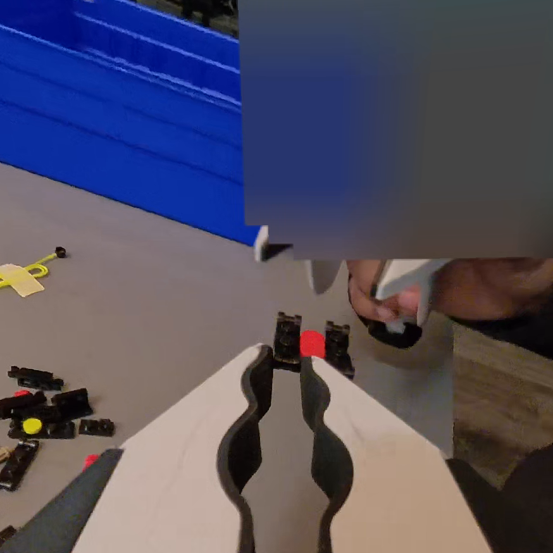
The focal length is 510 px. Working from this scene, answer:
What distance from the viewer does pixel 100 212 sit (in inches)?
17.36

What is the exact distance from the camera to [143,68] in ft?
1.989

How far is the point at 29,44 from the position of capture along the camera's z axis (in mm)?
408

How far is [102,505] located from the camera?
0.255 feet

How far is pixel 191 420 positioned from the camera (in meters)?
0.100

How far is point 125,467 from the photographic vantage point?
3.42 inches

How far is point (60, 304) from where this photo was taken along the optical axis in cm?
33.2
